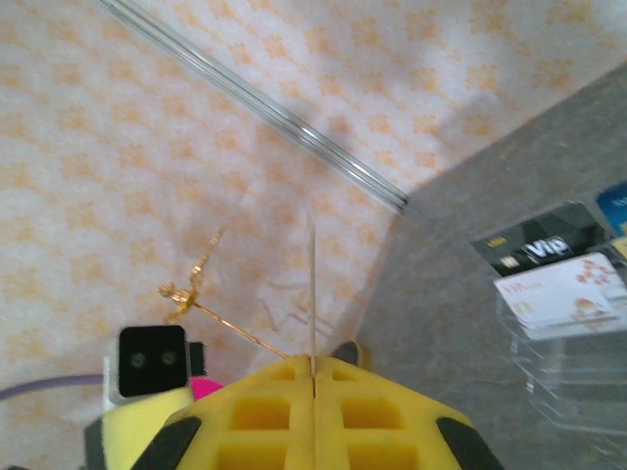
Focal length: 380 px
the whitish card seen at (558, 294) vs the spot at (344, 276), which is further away the spot at (344, 276)
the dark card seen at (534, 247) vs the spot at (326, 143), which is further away the spot at (326, 143)
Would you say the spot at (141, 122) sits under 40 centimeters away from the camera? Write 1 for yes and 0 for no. 0
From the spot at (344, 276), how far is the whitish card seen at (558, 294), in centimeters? 57.3 centimeters
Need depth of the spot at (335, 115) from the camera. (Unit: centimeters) 80.2 centimeters
